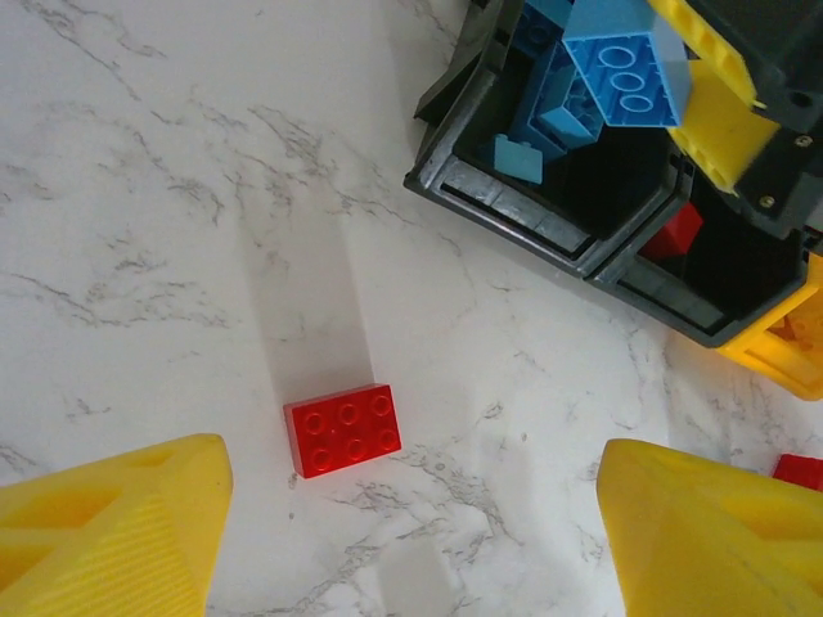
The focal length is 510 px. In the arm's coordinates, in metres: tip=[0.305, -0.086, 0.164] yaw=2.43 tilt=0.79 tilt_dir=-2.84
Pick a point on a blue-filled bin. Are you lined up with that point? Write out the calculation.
Blue-filled bin: pixel (515, 212)
Spot straight below the gripper: (259, 406)
Error right in the image ~ 0.118 m
Error up in the image ~ 0.099 m
Image right, in the arm's axes = (cos(yaw), sin(yaw)) = (cos(2.43), sin(2.43)) = (-0.757, 0.653)
Image up, in the arm's axes = (-sin(yaw), cos(yaw)) = (-0.653, -0.757)
Move = error right * image right + error up * image up = 0.118 * (-0.757, 0.653) + 0.099 * (-0.653, -0.757) = (-0.154, 0.002) m
New position = tip + move = (0.305, -0.086) + (-0.154, 0.002) = (0.151, -0.084) m
Length of the move = sqrt((-0.154)**2 + 0.002**2) = 0.154 m
Lined up (within 0.02 m)? 0.154 >= 0.02, so no
